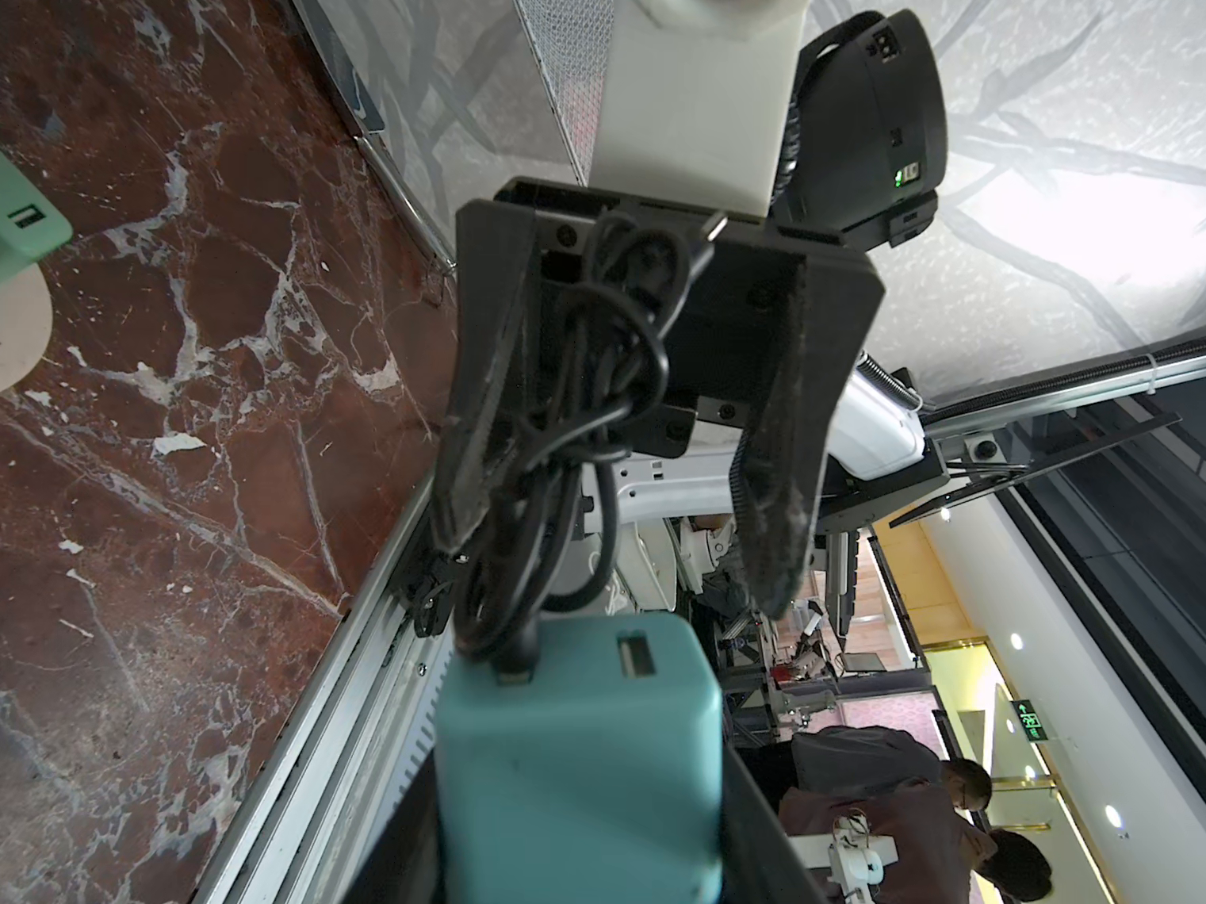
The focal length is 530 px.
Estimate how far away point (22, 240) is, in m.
0.197
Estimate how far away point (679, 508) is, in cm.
46.4
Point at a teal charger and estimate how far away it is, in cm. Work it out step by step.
Position in the image: (582, 783)
Endpoints: (436, 781), (721, 781)
Apparent size = 721 − 436 = 285 px
Real size ≈ 3.8 cm
Depth = focal length × real size ÷ apparent size = 530 × 3.8 ÷ 285 = 7.1 cm
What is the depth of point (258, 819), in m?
0.301
